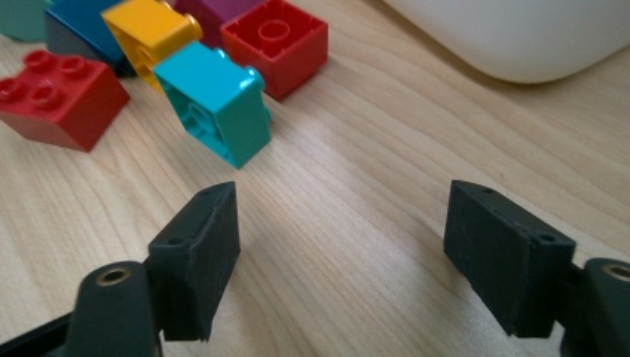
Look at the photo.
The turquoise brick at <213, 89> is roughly 42 millimeters across.
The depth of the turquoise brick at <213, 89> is 100 millimeters.
